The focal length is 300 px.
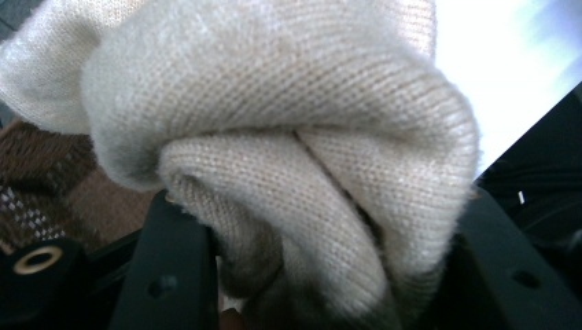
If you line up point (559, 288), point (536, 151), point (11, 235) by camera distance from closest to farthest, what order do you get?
point (559, 288) → point (11, 235) → point (536, 151)

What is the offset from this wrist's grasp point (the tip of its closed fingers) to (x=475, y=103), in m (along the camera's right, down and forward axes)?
(0.257, -0.083, 0.312)

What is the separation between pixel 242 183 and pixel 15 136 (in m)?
0.394

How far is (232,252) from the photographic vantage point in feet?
0.239

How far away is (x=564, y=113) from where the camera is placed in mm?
485

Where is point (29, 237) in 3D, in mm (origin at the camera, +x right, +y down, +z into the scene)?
(-295, 81, 334)

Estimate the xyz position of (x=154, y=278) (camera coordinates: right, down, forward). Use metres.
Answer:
(-0.025, 0.021, 0.055)

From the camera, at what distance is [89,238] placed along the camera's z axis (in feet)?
1.319

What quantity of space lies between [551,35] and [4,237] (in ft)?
2.364

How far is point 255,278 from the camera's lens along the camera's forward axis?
79 millimetres

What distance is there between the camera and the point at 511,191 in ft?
1.702

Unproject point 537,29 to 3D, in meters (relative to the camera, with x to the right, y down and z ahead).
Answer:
(0.344, -0.190, 0.414)

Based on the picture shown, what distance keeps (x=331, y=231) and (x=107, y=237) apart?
44.7cm

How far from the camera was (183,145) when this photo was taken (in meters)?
0.062

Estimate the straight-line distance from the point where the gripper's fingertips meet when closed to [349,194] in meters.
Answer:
0.044

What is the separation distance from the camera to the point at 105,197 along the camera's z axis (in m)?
0.410

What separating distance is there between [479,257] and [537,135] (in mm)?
589

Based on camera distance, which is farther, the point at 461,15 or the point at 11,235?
the point at 461,15

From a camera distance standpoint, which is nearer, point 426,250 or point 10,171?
point 426,250

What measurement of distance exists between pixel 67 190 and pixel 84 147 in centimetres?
6.3

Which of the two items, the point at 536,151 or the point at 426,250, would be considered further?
the point at 536,151

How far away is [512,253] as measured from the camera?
2.31 inches

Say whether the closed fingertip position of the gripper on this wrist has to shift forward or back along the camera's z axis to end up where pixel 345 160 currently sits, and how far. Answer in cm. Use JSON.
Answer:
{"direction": "back", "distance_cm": 4.6}

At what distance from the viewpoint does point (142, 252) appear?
61mm

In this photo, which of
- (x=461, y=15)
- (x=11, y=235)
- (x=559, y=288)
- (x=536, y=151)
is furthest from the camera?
(x=536, y=151)

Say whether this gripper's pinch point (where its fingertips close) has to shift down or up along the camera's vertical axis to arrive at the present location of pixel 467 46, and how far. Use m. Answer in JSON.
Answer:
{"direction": "up", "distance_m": 0.163}

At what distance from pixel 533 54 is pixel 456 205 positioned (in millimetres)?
498
